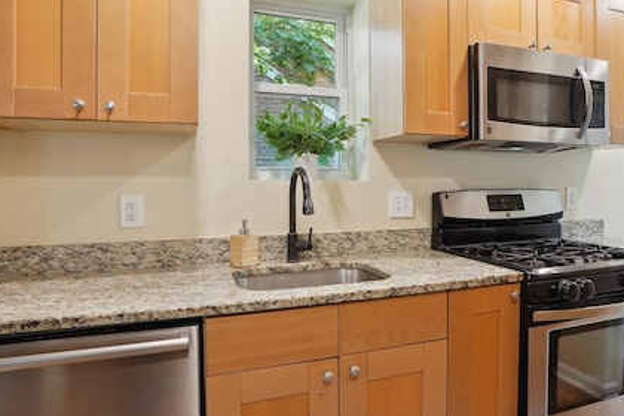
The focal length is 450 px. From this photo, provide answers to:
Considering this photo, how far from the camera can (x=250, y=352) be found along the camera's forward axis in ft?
4.28

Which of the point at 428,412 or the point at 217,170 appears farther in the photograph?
the point at 217,170

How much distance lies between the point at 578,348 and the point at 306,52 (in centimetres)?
175

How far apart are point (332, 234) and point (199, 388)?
0.90 meters

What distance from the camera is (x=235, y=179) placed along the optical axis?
6.31 ft

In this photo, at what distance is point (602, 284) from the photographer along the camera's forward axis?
1599mm

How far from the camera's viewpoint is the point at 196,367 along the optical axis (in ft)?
4.20

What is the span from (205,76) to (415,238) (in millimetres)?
1179

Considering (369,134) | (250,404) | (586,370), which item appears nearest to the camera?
(250,404)

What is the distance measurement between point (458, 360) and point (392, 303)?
327mm

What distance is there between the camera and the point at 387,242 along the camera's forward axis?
208 centimetres

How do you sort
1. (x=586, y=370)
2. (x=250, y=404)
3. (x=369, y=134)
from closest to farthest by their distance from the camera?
(x=250, y=404), (x=586, y=370), (x=369, y=134)

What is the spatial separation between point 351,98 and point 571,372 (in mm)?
1510

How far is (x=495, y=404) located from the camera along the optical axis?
1.54 metres

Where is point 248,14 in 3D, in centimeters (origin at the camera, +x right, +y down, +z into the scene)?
(-26, -82, 191)

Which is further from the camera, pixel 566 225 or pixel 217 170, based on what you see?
pixel 566 225

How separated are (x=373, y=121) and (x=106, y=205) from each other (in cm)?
115

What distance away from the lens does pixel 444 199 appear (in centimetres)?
210

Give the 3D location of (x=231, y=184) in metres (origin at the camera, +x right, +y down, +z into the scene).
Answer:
(-0.33, -0.10, 1.92)

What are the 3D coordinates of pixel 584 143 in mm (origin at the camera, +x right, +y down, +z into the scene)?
(1249, -296, 1927)

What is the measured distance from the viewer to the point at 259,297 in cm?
132

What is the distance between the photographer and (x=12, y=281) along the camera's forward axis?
5.38ft
